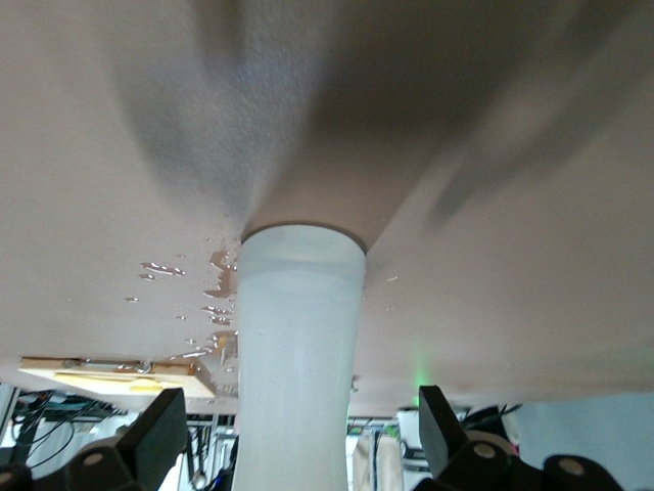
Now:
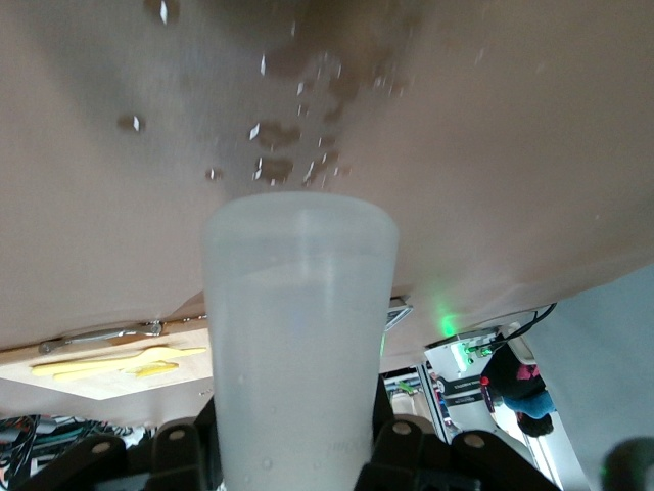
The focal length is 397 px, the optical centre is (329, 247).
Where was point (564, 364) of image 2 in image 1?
[544, 456]
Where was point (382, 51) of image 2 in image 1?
hidden
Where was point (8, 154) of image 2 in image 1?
[66, 299]
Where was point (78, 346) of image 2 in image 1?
[89, 368]
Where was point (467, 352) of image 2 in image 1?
hidden
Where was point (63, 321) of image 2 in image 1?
[83, 352]
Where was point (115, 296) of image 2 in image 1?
[120, 347]
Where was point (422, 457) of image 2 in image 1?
on the gripper
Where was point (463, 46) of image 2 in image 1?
hidden
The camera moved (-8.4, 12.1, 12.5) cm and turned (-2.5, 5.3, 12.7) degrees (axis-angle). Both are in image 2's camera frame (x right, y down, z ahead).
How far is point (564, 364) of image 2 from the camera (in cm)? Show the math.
Same point in image 1: (544, 456)
Lens distortion: small
Without the rotation = (544, 456) rotated by (2.5, -5.3, -12.7) degrees = (531, 381)
Parallax in x = 531 - 564 = -33 px
Pixels from centre = 531 - 329 = 202 px
Depth = (focal length * move right - pixels from centre * move ahead) / parallax = (397 * (-8.4) - 202 * 12.5) / (-33) = (-3334.8 - 2525) / (-33) = -5859.8 / (-33) = 177.6 cm
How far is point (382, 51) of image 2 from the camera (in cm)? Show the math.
Same point in image 1: hidden, so can't triangulate
Depth by eye: about 17.4 cm
